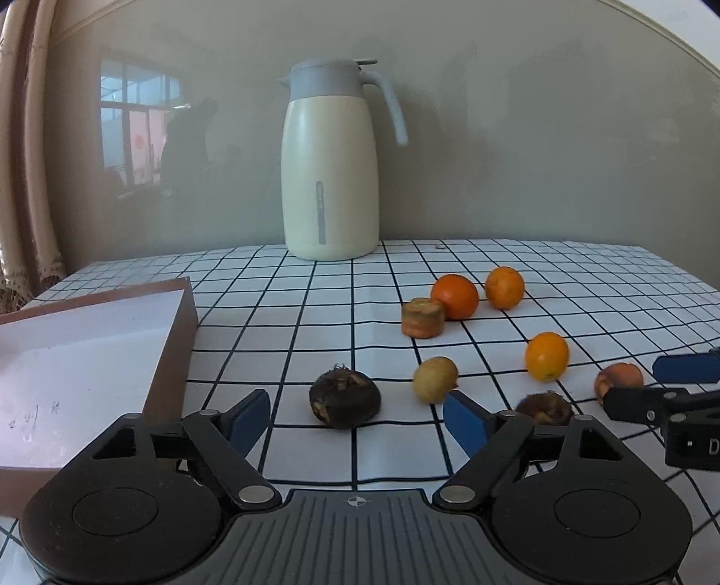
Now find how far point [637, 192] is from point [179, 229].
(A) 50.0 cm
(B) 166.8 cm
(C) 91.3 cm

C

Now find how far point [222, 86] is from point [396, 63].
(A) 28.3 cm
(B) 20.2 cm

A

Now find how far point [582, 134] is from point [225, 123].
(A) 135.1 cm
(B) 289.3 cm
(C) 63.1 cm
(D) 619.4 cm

C

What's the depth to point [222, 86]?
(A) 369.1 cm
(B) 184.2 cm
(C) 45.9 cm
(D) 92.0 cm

C

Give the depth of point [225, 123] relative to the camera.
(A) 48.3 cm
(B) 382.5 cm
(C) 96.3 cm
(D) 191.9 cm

A

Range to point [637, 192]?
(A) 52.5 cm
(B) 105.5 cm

A

